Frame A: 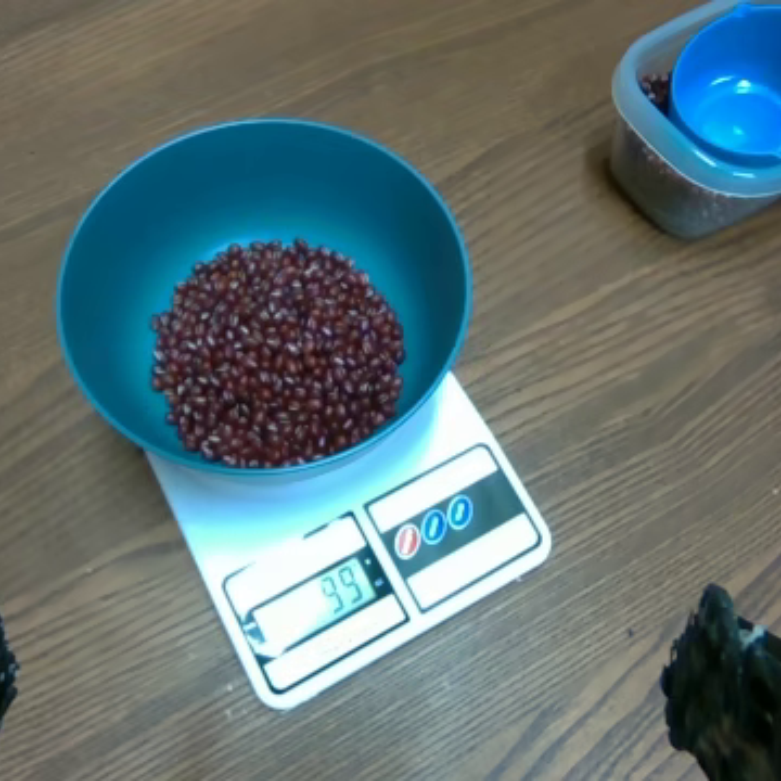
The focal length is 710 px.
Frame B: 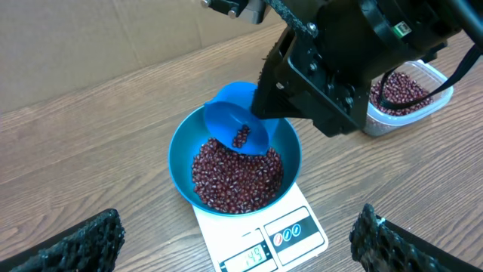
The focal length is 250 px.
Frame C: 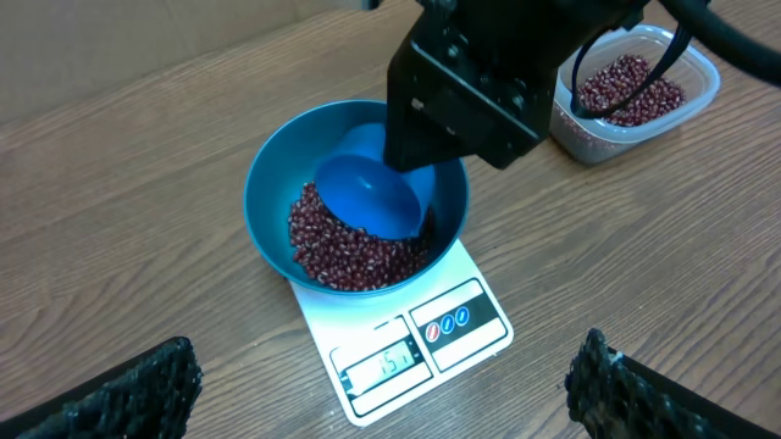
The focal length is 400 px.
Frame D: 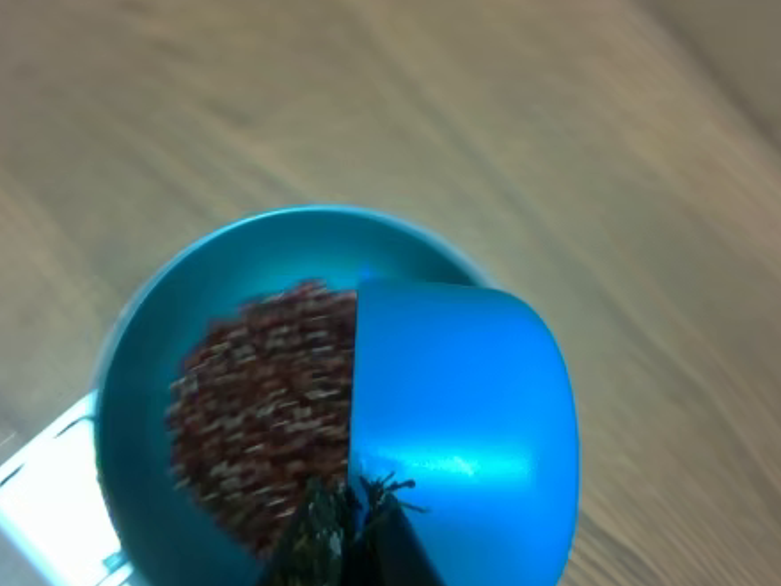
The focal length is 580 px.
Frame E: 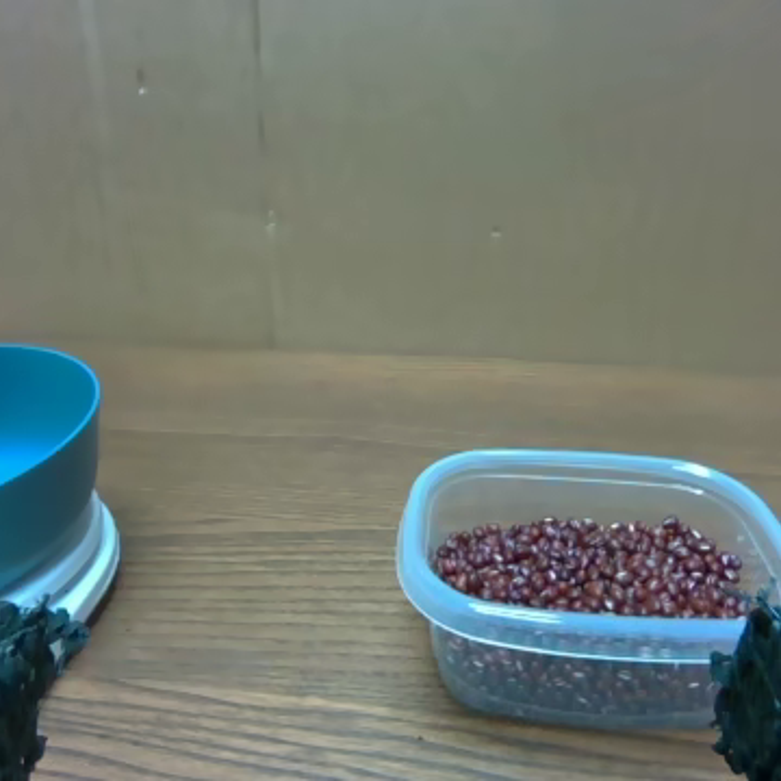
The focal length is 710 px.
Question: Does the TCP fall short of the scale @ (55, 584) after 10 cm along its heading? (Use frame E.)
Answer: Yes.

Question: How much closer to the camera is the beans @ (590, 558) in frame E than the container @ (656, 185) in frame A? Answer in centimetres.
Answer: 7.7 cm.

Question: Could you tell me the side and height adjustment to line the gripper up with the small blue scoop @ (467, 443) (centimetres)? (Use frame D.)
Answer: 2.0 cm to the right, then 0.3 cm up.

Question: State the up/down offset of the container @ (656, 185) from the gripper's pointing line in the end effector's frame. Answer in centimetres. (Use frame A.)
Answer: 0.2 cm up.

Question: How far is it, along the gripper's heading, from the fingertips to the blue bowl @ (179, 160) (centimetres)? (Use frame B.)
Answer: 21.3 cm.

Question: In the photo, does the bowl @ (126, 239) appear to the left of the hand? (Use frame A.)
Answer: Yes.

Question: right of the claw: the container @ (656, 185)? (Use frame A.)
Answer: Yes.

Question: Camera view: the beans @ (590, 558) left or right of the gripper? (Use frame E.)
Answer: Right.

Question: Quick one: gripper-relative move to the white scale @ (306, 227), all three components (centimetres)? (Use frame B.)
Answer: 8.9 cm to the right, then 19.0 cm down, then 17.8 cm forward.

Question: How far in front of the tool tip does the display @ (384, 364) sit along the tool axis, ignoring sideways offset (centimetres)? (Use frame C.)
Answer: 16.5 cm.

